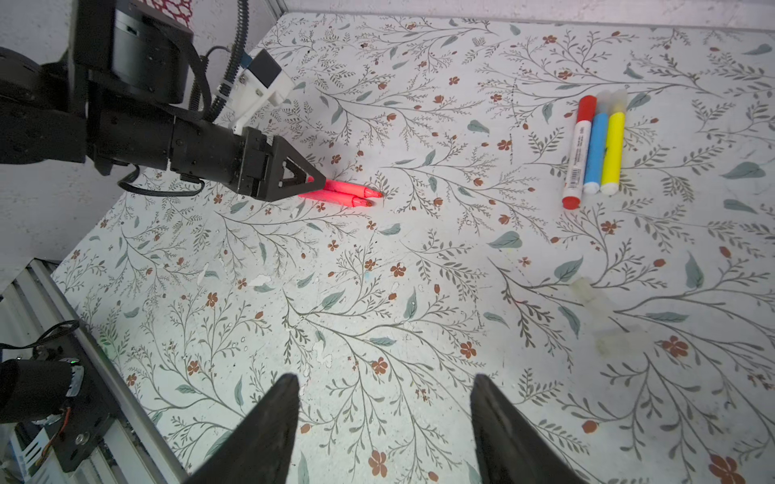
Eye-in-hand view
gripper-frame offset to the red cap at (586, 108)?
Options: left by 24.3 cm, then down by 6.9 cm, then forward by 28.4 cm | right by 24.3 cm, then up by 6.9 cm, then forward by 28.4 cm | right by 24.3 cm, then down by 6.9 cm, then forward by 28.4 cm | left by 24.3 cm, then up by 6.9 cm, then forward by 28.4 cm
right by 24.3 cm, then up by 6.9 cm, then forward by 28.4 cm
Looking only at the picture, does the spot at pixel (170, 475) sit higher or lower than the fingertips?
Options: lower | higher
lower
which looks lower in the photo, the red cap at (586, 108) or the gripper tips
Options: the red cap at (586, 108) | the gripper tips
the gripper tips
